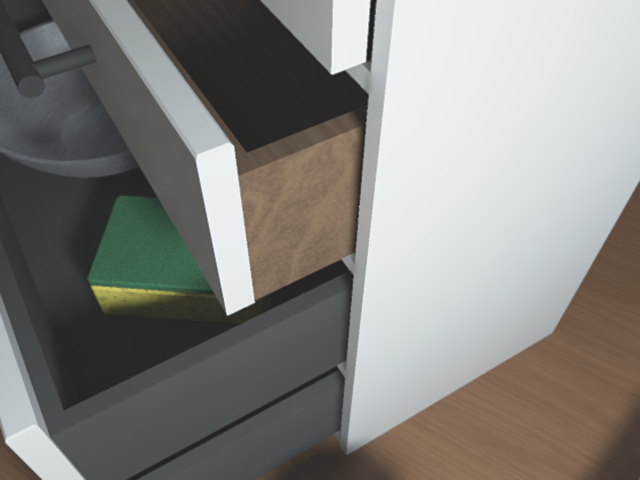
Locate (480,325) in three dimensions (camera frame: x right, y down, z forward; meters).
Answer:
(0.097, 0.051, 0.389)

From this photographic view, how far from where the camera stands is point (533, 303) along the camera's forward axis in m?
0.414

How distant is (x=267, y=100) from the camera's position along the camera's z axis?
335mm

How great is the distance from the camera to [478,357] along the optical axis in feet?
1.422

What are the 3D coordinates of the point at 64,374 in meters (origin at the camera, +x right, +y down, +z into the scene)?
(-0.126, 0.066, 0.319)

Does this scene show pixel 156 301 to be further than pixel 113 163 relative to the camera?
No

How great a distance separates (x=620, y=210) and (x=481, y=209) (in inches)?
5.61

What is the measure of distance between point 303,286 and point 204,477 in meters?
0.121

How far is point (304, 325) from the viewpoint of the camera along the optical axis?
30.1 centimetres

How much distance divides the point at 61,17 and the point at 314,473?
1.022 feet

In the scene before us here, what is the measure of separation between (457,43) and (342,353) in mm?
196

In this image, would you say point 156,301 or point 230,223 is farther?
point 156,301

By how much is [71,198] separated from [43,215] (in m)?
0.021

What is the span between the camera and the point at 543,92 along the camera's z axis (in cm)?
24.0

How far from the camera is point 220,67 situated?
1.153 feet

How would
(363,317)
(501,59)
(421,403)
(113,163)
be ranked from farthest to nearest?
1. (421,403)
2. (113,163)
3. (363,317)
4. (501,59)

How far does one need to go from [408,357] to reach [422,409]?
0.342ft

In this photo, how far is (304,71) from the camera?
350mm

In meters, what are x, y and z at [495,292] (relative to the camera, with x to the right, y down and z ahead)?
(0.098, 0.029, 0.363)

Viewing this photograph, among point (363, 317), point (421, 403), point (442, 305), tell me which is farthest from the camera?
point (421, 403)

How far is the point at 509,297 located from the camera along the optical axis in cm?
38.1

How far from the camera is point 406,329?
33.2 centimetres
